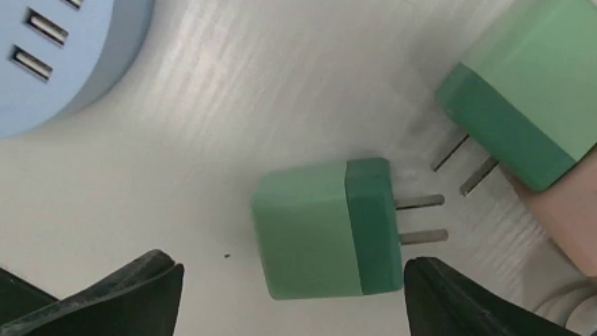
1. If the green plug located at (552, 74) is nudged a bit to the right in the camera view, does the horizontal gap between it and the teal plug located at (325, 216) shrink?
no
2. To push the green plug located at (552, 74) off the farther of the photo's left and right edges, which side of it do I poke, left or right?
right
